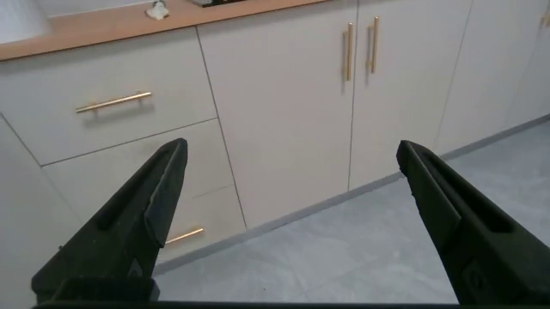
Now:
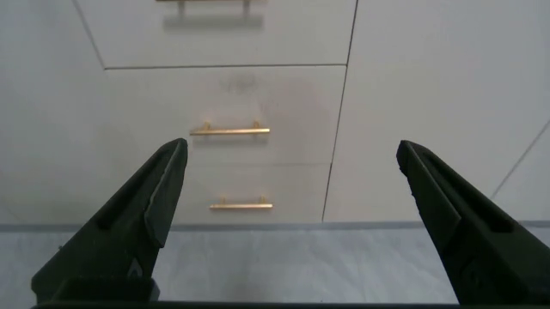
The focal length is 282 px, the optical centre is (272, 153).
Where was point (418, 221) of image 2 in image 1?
[316, 205]
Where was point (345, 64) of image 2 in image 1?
[216, 118]
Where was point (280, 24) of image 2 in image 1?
[166, 106]
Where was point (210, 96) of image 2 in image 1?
[130, 163]
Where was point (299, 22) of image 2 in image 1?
[178, 102]
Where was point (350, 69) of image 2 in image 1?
[221, 118]
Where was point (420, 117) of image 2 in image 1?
[278, 135]
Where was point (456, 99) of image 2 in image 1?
[294, 118]
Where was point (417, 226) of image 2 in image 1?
[317, 209]
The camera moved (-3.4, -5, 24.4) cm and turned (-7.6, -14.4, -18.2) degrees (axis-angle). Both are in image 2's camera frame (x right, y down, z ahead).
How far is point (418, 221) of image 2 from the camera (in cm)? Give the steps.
In image 1: (316, 205)
Lens distortion: small
Without the rotation = (316, 205) rotated by (7.6, 14.4, 18.2) degrees = (376, 193)
Shift in x = 376 - 418 = -42 px
Pixels from centre = 376 - 272 = 104 px
Depth = (focal length × move right - pixels from centre × move ahead) / shift = (282 × (-3.4) - 104 × 24.4) / (-42) = (-958.8 - 2537.6) / (-42) = -3496.4 / (-42) = 83.2 cm
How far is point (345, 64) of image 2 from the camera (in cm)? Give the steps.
In image 1: (216, 118)
Lens distortion: small
Without the rotation = (216, 118) rotated by (7.6, 14.4, 18.2) degrees = (306, 75)
Shift in x = 306 - 345 = -39 px
Pixels from centre = 306 - 272 = 34 px
Depth = (focal length × move right - pixels from centre × move ahead) / shift = (282 × (-3.4) - 34 × 24.4) / (-39) = (-958.8 - 829.6) / (-39) = -1788.4 / (-39) = 45.9 cm
